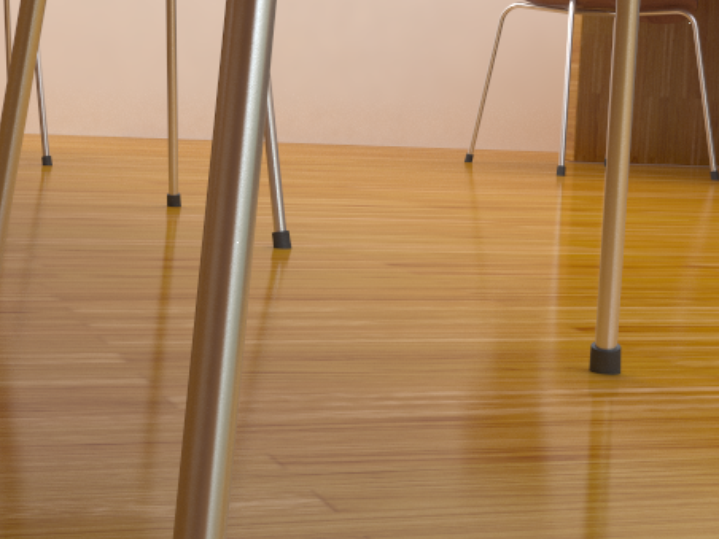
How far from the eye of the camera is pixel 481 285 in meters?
1.17

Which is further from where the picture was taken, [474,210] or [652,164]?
[652,164]

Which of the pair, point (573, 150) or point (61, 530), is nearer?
point (61, 530)

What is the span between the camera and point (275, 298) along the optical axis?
3.37 feet

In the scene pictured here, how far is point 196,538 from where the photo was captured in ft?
1.04

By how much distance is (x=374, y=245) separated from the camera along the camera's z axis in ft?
4.63

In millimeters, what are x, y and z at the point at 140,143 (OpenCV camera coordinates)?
(-520, -298, 3321)

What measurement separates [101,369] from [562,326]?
1.19 ft

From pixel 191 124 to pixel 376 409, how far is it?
10.2 feet

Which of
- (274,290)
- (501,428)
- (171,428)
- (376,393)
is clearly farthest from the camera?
(274,290)

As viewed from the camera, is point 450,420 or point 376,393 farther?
point 376,393

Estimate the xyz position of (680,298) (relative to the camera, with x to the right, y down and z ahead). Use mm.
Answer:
(253, 21, 1162)

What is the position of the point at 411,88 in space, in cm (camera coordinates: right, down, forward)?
(14, -51, 395)

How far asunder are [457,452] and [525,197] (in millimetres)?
1599

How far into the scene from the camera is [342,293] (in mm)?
1073

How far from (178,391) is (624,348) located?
1.08 ft

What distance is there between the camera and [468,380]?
2.55ft

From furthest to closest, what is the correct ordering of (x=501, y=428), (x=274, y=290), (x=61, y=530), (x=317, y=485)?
(x=274, y=290) > (x=501, y=428) > (x=317, y=485) > (x=61, y=530)

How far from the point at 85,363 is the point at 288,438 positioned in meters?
0.17

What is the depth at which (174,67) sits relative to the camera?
1660 mm

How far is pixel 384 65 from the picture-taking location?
3.91 meters

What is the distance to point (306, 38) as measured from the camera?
3.82m

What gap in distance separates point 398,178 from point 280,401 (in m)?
1.82
